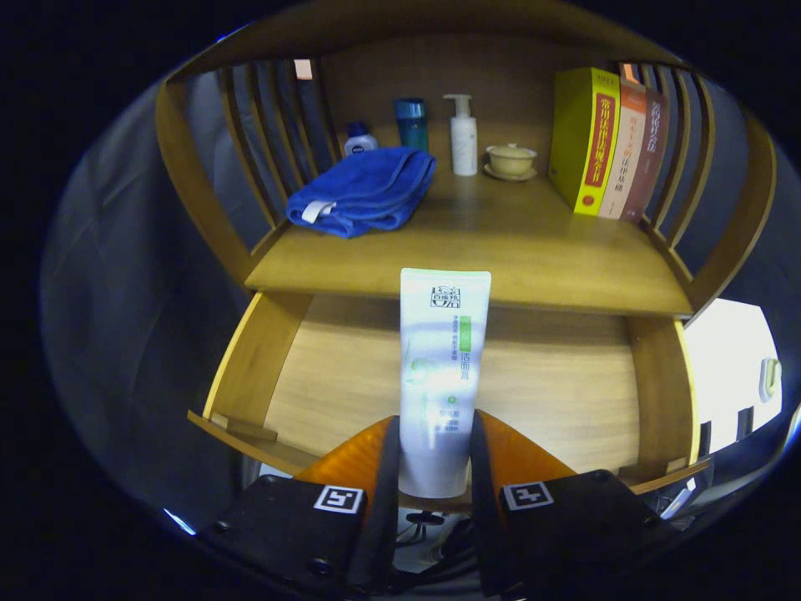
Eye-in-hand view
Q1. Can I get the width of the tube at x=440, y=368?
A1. About 4 cm.

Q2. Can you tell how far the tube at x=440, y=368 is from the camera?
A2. About 12 cm.

